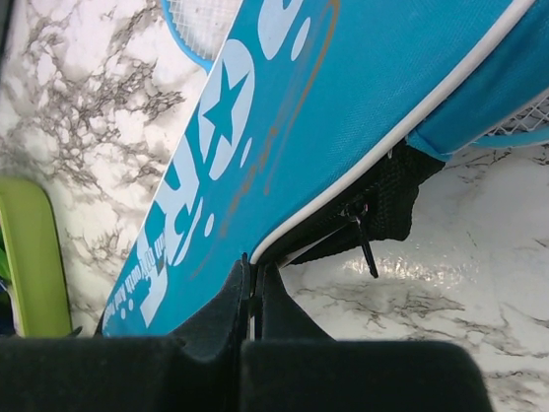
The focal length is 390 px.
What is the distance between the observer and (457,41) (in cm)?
9.8

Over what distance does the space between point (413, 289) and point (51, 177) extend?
1.809 ft

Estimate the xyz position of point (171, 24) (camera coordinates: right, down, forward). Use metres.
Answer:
(-0.097, -0.171, 0.365)

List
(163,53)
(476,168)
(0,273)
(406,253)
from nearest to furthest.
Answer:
(476,168) < (406,253) < (163,53) < (0,273)

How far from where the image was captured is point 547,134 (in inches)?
8.44

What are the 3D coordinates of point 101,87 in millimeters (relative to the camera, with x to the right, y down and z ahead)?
(-212, -145, 472)

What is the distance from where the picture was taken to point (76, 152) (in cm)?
53.3

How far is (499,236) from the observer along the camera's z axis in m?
0.241

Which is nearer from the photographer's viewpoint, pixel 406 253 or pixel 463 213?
pixel 463 213

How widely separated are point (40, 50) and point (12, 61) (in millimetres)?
99

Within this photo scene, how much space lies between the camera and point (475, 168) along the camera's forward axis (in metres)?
0.243

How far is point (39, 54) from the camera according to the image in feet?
1.794

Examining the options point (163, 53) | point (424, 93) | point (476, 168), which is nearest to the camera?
point (424, 93)

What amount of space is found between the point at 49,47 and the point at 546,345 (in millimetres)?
637

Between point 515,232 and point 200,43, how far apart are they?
0.985 ft

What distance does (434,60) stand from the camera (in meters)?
0.103

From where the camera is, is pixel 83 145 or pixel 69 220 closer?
pixel 83 145

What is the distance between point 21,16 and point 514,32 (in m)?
0.675

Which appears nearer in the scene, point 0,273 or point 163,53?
point 163,53

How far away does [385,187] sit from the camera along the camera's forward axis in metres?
0.124

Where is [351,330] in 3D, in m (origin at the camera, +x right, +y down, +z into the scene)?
(0.064, 0.103, 0.317)

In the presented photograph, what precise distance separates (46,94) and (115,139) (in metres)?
0.177

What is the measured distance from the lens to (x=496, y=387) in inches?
10.11
